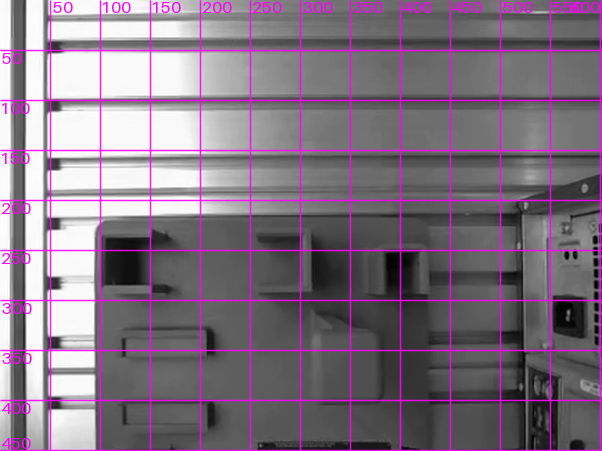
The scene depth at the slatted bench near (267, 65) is 38.1 cm.
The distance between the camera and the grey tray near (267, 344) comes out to 35.6 cm.
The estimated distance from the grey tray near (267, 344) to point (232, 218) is 8.7 cm.
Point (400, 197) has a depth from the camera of 37.5 cm.
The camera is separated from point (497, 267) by 37.2 cm.
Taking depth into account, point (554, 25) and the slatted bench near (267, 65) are 19.9 cm apart.
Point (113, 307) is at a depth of 35.7 cm.
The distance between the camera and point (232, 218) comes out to 37.2 cm.
